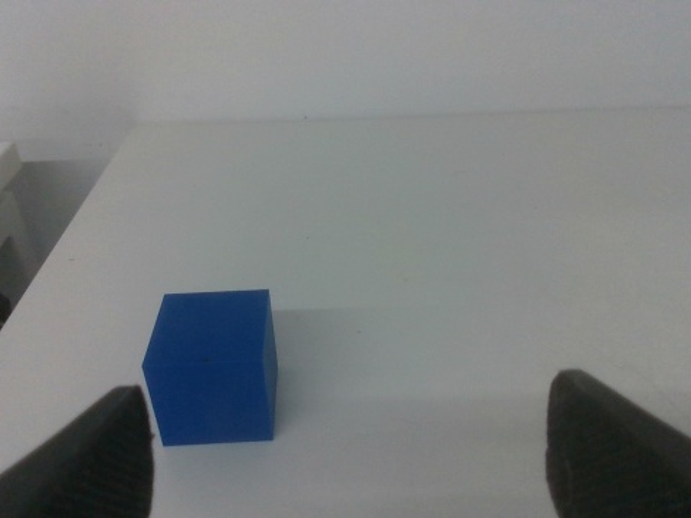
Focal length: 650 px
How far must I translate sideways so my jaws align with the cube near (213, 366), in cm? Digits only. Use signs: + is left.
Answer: 5.3
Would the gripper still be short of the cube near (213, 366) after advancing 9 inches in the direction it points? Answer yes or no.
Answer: no
